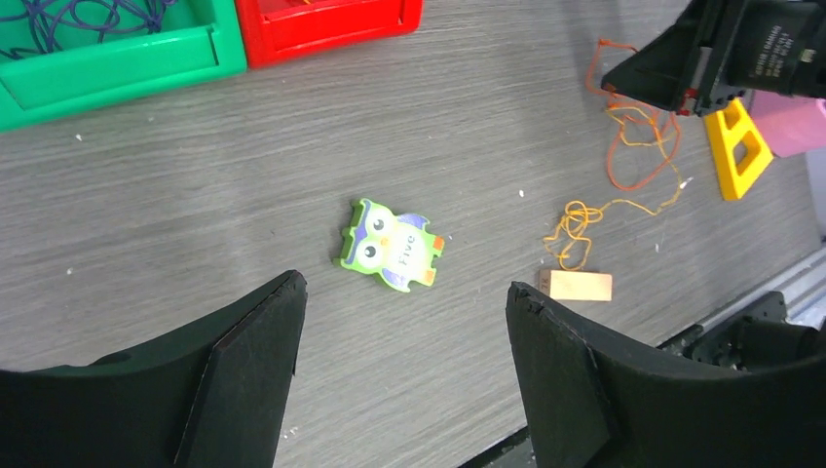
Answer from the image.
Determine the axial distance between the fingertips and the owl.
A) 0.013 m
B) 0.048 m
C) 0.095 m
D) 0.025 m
C)

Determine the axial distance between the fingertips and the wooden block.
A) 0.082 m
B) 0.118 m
B)

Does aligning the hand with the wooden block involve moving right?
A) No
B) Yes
B)

